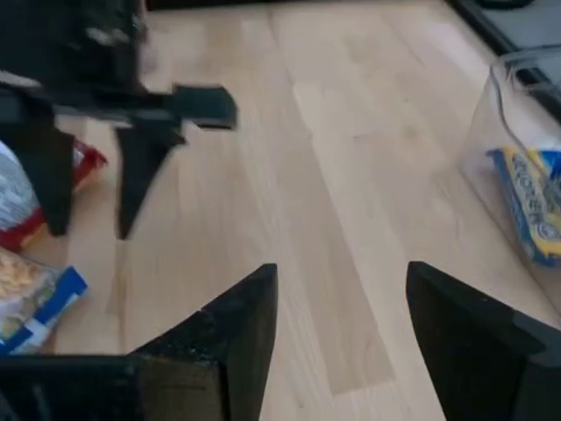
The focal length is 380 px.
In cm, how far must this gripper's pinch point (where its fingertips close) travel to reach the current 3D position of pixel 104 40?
18.2

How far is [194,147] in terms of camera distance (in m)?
0.40

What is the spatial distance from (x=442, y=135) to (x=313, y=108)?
5.81 inches

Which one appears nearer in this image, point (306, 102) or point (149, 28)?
point (306, 102)

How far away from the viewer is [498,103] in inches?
11.98

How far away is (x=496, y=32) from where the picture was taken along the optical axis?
51.2cm

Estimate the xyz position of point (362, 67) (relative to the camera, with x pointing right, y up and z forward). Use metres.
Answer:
(0.107, 0.185, 0.483)

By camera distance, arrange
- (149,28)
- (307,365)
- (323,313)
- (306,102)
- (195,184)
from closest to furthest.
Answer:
(307,365)
(323,313)
(195,184)
(306,102)
(149,28)

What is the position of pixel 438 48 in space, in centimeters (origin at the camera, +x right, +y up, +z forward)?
(22.2, 22.7, 51.4)

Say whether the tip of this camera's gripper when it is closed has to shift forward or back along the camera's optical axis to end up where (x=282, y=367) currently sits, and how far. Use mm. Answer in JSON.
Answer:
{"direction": "forward", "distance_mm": 159}

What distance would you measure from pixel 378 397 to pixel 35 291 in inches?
9.66

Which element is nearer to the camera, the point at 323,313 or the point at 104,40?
the point at 104,40

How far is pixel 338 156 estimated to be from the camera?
0.39m

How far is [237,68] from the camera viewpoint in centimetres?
47.9

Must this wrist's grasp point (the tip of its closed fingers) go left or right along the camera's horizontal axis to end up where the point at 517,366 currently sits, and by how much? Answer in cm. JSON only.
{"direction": "right", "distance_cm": 1.9}

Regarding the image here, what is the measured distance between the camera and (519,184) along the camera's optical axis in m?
0.33

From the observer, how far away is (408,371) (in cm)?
26.4

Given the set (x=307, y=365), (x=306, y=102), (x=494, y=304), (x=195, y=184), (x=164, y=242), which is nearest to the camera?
(x=494, y=304)

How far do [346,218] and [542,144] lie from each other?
25.3cm

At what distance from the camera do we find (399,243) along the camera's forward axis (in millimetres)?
327

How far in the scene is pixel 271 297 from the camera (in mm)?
91

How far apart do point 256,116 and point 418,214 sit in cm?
20.6

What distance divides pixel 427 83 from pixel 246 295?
0.46 meters

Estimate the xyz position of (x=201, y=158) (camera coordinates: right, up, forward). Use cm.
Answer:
(-7.8, 5.2, 38.6)

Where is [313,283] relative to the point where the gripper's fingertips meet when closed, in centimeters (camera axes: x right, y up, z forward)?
(1.0, -4.0, 19.8)

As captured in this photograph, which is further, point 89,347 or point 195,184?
point 195,184

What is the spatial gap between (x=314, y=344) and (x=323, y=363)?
0.57 inches
